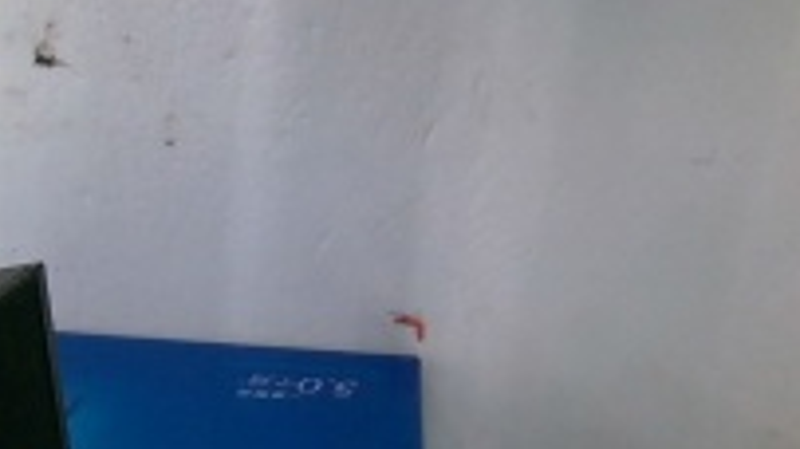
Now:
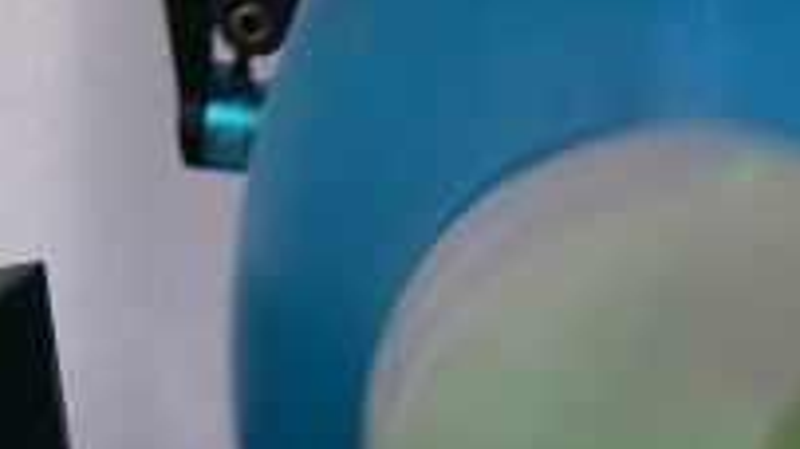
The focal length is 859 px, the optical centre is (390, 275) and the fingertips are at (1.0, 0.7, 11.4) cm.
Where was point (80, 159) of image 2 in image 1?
out of view
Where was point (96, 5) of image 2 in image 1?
out of view
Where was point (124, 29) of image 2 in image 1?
out of view
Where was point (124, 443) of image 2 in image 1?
[267, 238]
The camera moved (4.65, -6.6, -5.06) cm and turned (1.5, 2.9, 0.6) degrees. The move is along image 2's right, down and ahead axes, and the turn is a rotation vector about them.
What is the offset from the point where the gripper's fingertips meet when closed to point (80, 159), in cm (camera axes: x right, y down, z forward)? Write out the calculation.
In image 1: out of view, so can't triangulate
Depth ≈ 28.6 cm
Right of the camera = (x - centre x) · depth / focal length = (80 - 390) · 28.6 / 859 = -10.3 cm
Down from the camera = (y - centre y) · depth / focal length = (159 - 275) · 28.6 / 859 = -3.9 cm
Offset = (right, down, depth) - fingertips = (-10.3, -3.9, 28.6) - (1.0, 0.7, 11.4) = (-11.3, -4.6, 17.2) cm
Would closing now pinch that exact spot? no
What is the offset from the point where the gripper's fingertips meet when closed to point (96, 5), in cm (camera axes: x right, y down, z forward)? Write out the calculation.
In image 1: out of view, so can't triangulate
Depth ≈ 27.3 cm
Right of the camera = (x - centre x) · depth / focal length = (96 - 390) · 27.3 / 859 = -9.3 cm
Down from the camera = (y - centre y) · depth / focal length = (5 - 275) · 27.3 / 859 = -8.6 cm
Offset = (right, down, depth) - fingertips = (-9.3, -8.6, 27.3) - (1.0, 0.7, 11.4) = (-10.3, -9.3, 15.9) cm
Would closing now pinch that exact spot? no
